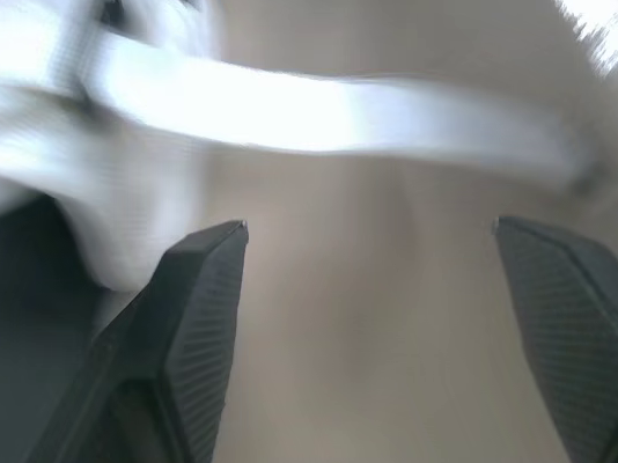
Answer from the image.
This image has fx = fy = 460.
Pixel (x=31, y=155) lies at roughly 4 in from the camera.
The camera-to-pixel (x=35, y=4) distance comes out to 5 in.
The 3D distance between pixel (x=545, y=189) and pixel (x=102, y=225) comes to 5 in.
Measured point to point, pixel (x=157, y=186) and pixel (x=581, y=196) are 5 in apart.
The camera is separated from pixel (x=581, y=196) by 5 in.
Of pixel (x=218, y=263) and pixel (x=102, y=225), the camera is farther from pixel (x=102, y=225).
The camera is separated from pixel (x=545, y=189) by 5 in.
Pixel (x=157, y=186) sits 6 in from the camera.
